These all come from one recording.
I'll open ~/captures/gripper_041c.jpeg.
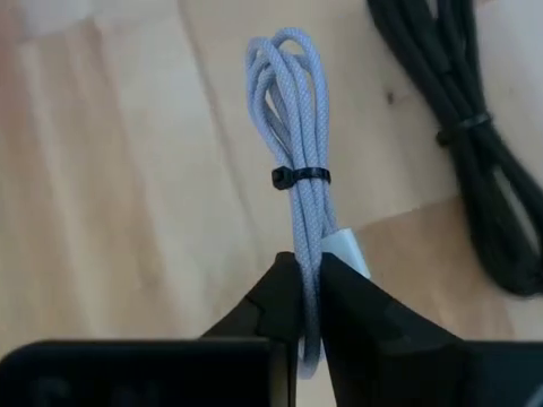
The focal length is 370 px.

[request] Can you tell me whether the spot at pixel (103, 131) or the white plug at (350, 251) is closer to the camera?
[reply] the white plug at (350, 251)
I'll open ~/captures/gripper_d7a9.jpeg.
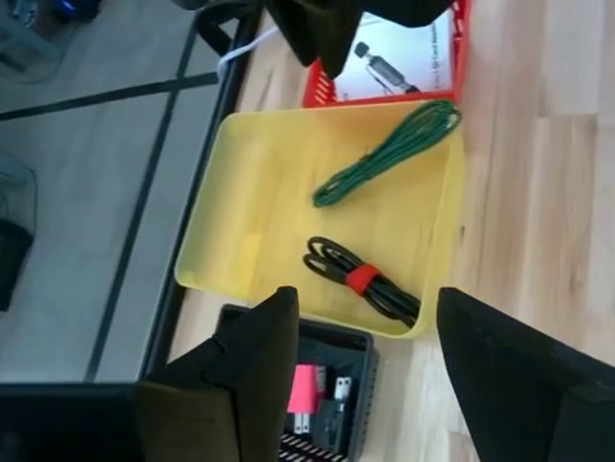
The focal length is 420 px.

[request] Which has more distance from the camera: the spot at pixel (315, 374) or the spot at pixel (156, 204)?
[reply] the spot at pixel (156, 204)
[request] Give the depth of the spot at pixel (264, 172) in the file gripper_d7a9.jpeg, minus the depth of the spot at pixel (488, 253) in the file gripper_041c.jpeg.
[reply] 14.0 in
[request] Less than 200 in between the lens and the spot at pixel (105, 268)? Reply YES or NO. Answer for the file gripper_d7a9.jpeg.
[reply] YES
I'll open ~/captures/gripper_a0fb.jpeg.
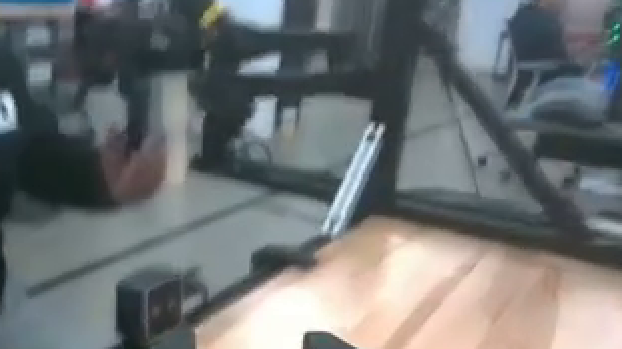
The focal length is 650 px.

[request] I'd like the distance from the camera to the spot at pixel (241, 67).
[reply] around 35.7 in
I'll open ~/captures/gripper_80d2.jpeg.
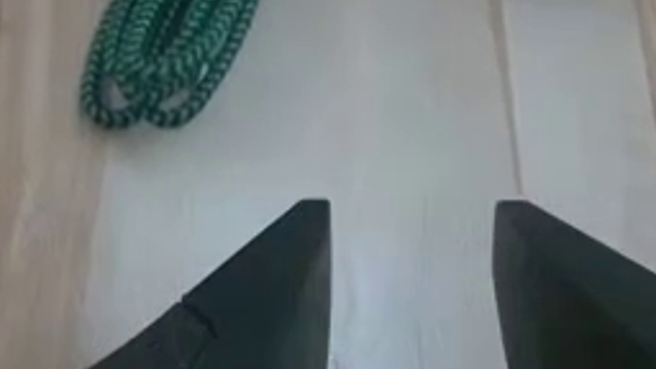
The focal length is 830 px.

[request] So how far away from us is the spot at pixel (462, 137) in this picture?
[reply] around 7.7 in
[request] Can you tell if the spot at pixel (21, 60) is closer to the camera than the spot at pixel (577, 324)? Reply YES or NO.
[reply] NO
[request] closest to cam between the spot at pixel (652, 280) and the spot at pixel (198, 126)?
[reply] the spot at pixel (652, 280)
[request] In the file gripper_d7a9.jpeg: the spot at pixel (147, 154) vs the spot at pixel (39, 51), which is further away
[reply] the spot at pixel (39, 51)
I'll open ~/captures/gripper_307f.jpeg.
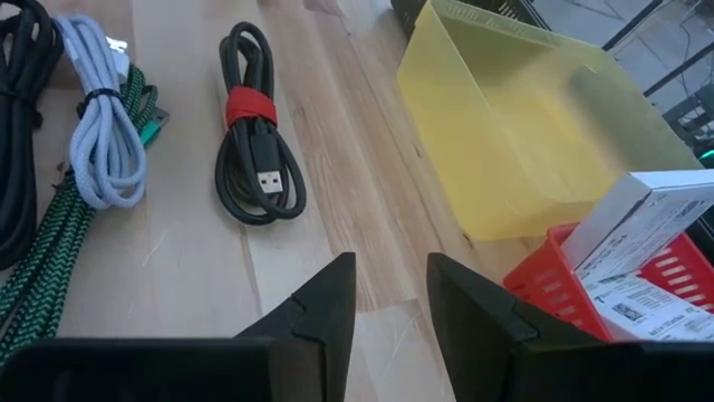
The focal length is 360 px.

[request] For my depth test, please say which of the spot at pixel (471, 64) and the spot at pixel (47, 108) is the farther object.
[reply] the spot at pixel (471, 64)
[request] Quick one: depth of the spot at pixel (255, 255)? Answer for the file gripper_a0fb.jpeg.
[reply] around 25.3 in
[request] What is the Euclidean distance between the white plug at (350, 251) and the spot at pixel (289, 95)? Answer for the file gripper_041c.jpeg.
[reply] around 2.0 in
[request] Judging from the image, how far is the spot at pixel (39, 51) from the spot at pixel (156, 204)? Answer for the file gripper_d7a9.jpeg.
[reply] around 83.7 in
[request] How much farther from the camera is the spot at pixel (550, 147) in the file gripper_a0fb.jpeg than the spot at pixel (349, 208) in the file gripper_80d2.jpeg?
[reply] 40.5 in
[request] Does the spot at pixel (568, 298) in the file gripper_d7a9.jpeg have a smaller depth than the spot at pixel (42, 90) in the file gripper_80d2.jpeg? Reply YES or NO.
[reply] NO
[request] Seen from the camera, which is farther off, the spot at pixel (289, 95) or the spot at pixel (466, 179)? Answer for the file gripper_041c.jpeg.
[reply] the spot at pixel (466, 179)
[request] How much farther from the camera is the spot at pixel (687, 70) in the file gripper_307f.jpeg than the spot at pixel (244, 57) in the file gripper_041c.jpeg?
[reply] 98.7 in
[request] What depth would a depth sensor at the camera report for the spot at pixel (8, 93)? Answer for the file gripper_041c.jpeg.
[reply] around 7.6 in
